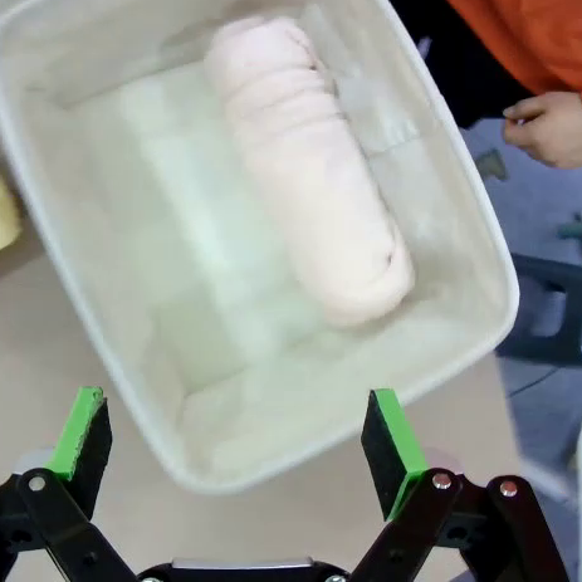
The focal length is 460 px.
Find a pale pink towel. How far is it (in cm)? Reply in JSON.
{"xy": [303, 157], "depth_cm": 26.2}
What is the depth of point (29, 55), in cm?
22.2
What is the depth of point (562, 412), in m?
1.230
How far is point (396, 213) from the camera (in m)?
0.303
